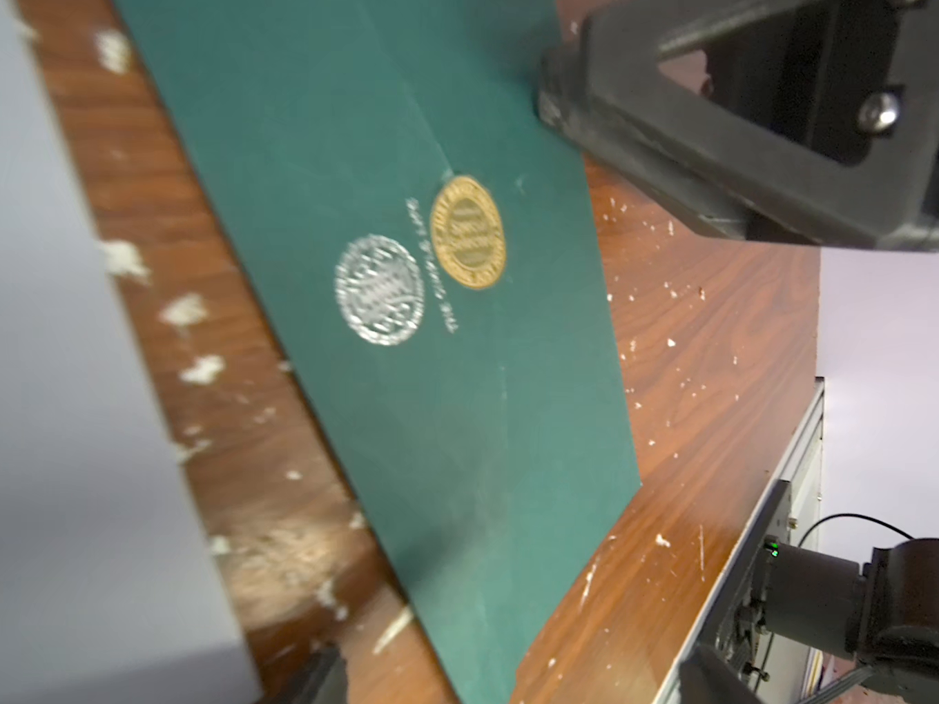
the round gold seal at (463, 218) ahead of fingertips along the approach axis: 53 mm
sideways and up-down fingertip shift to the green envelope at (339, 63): Left 31 mm, up 100 mm
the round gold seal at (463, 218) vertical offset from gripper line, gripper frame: Up 72 mm
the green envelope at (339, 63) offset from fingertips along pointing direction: 38 mm
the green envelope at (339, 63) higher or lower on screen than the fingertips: Higher
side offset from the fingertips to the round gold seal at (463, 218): Left 11 mm
